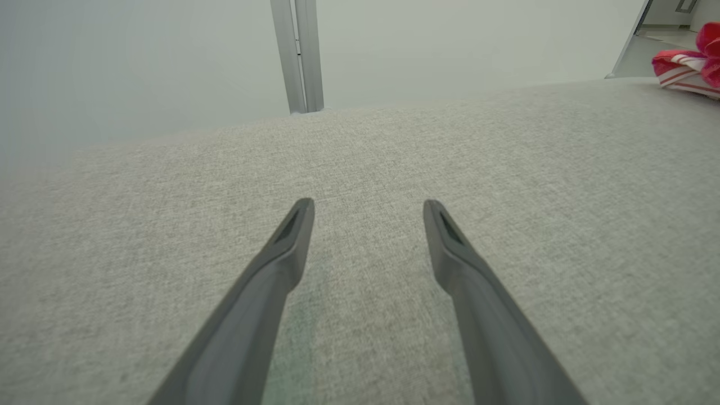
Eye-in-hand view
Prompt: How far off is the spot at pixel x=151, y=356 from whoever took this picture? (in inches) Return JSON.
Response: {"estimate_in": 3.4}

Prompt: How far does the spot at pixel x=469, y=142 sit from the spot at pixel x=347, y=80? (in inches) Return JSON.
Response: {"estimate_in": 17.7}

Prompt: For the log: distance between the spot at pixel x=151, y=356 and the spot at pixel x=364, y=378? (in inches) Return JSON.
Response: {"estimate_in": 2.7}

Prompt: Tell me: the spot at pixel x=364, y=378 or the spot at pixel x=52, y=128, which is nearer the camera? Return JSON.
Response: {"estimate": "spot at pixel x=364, y=378"}

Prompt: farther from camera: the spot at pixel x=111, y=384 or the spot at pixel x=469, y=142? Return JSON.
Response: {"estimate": "spot at pixel x=469, y=142"}

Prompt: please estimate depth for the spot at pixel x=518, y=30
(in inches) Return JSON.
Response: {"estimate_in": 25.8}

